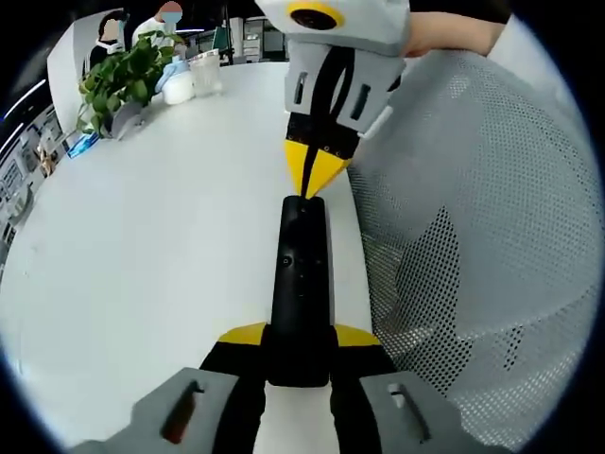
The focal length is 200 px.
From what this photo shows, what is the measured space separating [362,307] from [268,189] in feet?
0.462

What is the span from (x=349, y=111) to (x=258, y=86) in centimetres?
54.0

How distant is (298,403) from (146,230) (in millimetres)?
202

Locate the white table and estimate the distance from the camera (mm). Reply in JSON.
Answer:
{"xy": [142, 255], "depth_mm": 143}

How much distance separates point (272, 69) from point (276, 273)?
103.0cm

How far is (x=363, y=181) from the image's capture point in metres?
0.223

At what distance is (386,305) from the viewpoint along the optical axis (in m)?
0.141

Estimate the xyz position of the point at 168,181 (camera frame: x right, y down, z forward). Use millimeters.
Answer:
(-162, -66, 203)

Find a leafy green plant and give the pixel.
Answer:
[128, 76]

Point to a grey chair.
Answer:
[473, 236]

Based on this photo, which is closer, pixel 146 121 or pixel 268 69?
pixel 146 121

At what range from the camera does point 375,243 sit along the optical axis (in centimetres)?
17.9

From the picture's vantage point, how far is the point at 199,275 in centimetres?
14.0

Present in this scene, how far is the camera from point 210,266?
0.477 feet

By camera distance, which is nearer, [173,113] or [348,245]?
[348,245]

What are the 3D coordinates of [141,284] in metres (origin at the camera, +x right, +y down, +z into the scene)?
(-0.136, 0.043, 0.128)

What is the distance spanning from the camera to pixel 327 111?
4.96 inches

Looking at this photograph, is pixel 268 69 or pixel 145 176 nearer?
pixel 145 176

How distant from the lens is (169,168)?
218 millimetres

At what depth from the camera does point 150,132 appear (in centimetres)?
29.8
